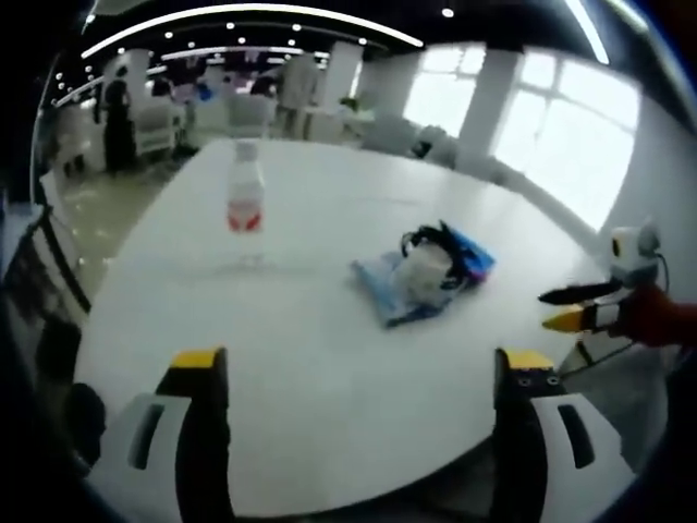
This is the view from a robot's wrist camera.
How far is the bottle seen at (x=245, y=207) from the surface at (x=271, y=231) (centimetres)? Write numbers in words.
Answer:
fourteen centimetres
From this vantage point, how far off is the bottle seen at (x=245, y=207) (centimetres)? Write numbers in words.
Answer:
twenty-five centimetres
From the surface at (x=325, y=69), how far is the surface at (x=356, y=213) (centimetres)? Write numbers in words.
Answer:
five hundred forty-one centimetres
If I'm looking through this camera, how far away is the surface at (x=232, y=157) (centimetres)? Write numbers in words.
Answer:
sixty-five centimetres
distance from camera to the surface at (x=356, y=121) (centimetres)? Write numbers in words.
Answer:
two hundred seventy-one centimetres
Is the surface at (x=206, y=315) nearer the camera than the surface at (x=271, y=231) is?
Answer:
yes
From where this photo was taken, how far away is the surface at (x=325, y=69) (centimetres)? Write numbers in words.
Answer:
three hundred ninety-five centimetres
